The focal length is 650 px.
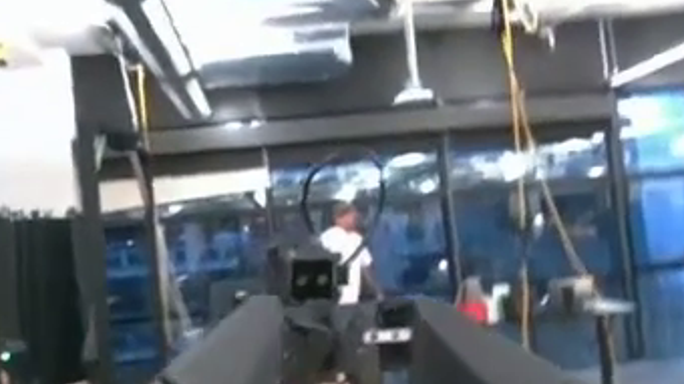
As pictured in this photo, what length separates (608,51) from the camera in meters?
5.19

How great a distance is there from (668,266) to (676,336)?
523mm

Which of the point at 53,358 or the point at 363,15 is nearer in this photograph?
the point at 53,358

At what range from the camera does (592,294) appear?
4883 mm

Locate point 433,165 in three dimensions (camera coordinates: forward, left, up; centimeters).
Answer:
(515.9, -69.2, 19.6)

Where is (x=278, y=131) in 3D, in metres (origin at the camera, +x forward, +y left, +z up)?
(5.178, 0.510, 0.469)

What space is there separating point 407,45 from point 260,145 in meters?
1.38

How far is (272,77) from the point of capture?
4998 mm

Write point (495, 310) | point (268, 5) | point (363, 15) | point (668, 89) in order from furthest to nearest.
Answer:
1. point (668, 89)
2. point (495, 310)
3. point (363, 15)
4. point (268, 5)

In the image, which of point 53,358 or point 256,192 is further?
point 256,192

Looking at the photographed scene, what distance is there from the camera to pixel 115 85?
202.95 inches

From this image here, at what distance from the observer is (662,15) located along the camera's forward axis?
5207 millimetres

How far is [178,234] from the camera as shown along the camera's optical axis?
5.02 metres

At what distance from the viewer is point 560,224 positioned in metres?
5.11

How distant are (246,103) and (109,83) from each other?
110.2 cm

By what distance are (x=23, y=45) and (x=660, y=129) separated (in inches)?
188.65

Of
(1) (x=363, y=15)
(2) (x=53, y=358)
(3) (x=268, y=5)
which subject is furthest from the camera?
(1) (x=363, y=15)

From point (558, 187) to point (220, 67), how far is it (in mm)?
2702

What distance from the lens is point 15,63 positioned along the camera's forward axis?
188.27 inches

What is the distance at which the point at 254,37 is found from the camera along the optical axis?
433.5 cm

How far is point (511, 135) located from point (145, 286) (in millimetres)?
3066

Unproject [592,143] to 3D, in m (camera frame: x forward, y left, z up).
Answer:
(5.141, -1.884, 0.360)
